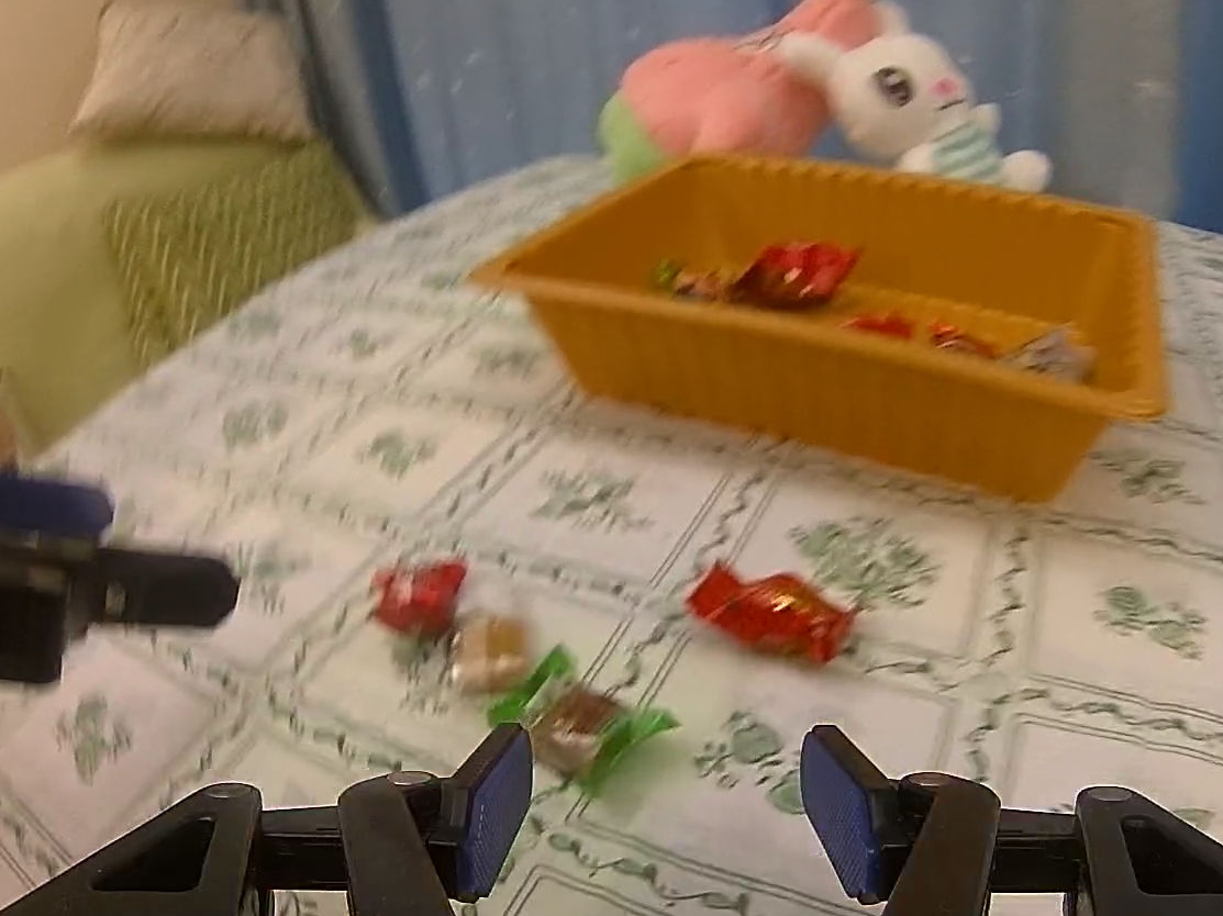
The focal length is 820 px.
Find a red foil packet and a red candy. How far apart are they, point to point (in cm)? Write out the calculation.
Red foil packet: pixel (780, 616), depth ≈ 22.2 cm
Red candy: pixel (414, 596), depth ≈ 24.2 cm
Difference in the image plane ≈ 10.8 cm
Depth difference = 24.2 − 22.2 = 2.0 cm
Straight-line distance = √(difference in the image plane² + depth difference²) = √(10.8² + 2.0²) = 11.0 cm
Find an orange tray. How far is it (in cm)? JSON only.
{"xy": [1000, 264], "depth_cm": 38.6}
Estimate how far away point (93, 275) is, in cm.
100.5
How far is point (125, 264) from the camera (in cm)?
102.4
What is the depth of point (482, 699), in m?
0.227
